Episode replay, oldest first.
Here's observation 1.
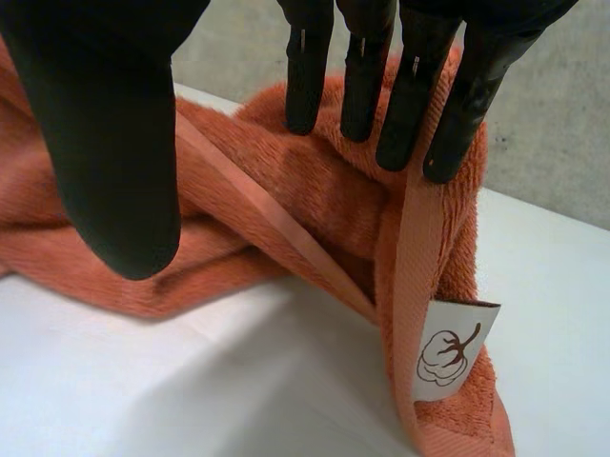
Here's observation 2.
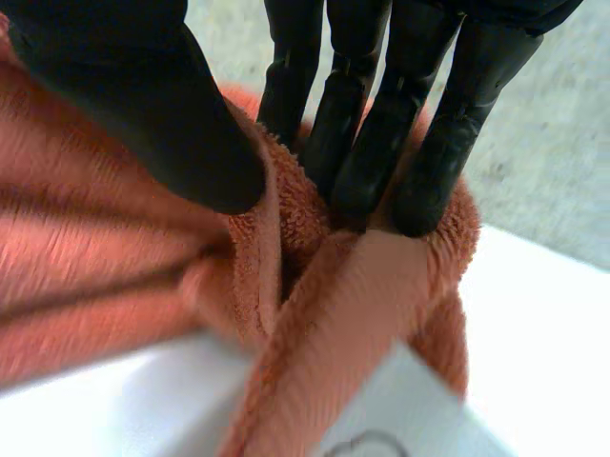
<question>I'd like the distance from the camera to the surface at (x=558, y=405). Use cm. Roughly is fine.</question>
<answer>28</answer>
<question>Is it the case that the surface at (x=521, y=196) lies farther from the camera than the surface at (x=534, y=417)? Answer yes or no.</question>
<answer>yes</answer>
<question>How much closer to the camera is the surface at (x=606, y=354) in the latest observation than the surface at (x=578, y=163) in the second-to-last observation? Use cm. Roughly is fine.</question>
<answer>20</answer>
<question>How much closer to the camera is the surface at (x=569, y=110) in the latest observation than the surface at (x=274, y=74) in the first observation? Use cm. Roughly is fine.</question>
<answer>28</answer>
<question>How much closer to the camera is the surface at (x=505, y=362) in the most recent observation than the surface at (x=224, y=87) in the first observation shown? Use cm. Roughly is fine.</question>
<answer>49</answer>
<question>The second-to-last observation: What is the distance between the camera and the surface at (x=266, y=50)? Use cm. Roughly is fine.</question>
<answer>72</answer>
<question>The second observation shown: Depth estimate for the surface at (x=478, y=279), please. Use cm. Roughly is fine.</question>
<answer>39</answer>
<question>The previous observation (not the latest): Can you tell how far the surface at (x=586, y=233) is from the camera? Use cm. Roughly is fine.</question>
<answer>52</answer>
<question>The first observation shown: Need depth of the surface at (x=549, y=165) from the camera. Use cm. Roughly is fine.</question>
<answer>55</answer>
